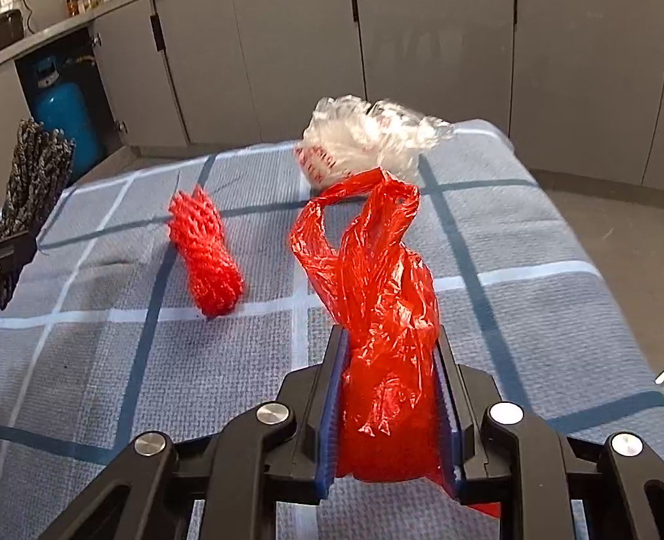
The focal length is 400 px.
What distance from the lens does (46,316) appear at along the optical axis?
0.889 ft

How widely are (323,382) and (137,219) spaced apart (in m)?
0.319

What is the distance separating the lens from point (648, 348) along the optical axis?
650mm

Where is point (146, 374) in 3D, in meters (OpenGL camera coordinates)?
(-0.114, -0.064, -0.223)

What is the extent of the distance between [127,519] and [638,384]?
0.217 m

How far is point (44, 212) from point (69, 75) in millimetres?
1888

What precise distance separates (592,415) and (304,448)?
0.505 ft

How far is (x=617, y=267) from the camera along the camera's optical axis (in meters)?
0.824

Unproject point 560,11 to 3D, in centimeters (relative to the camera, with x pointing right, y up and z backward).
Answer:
(53.4, 62.0, -71.2)

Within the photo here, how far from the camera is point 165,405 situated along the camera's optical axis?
20.6 cm

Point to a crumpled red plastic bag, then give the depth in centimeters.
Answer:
[383,293], 11.4 centimeters

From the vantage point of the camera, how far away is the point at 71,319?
0.265 m

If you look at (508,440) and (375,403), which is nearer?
(508,440)

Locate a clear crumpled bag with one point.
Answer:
(370,136)

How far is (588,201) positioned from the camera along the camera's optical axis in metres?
1.010

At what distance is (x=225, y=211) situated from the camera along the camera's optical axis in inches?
13.10

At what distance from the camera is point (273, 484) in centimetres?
6.7

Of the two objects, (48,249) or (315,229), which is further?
(48,249)

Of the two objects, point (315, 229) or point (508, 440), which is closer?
point (508, 440)
